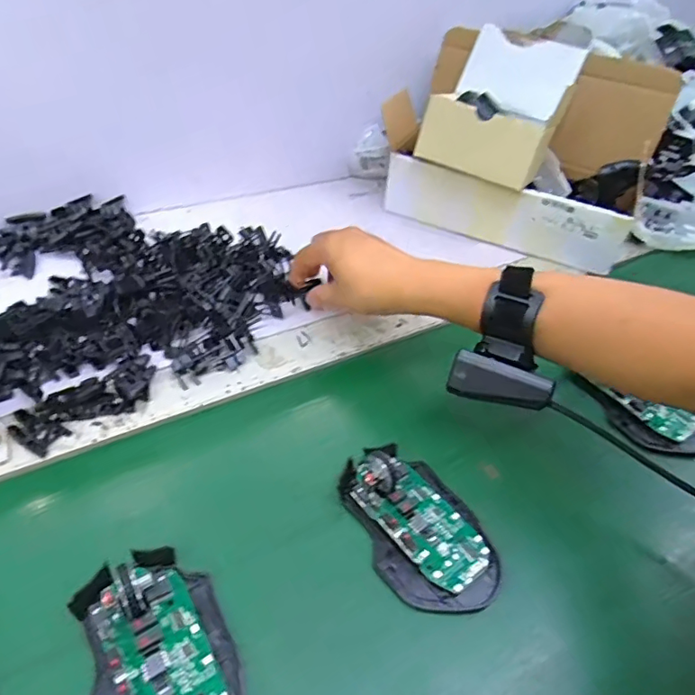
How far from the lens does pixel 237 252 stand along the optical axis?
20.52 inches

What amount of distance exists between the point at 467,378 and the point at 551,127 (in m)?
0.377

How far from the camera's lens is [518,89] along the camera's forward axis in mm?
632

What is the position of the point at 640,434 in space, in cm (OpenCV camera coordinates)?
(23.2, 6.9, 42.5)

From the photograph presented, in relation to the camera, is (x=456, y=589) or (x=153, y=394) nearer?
(x=456, y=589)

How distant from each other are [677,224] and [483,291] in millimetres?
466

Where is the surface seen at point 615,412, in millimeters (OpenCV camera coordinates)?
(219, 53, 439)

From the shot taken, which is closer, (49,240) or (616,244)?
(49,240)

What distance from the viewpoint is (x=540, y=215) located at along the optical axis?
0.581 m

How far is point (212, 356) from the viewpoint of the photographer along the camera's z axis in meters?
0.429

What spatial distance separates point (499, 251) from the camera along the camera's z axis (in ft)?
1.988

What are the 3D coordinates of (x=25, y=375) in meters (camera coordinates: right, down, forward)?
(-0.239, 0.021, 0.394)

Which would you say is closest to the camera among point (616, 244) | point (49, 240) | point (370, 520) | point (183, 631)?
point (183, 631)

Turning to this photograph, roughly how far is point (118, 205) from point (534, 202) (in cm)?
45.0

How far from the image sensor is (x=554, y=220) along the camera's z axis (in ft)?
1.890

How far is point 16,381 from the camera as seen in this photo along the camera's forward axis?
391mm

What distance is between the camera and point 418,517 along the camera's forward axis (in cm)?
34.4

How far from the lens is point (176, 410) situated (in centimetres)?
39.8

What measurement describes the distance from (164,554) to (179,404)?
121 mm

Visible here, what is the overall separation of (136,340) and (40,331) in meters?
0.073

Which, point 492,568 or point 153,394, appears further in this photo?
point 153,394

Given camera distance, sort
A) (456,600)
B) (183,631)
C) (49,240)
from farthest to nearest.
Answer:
(49,240), (456,600), (183,631)
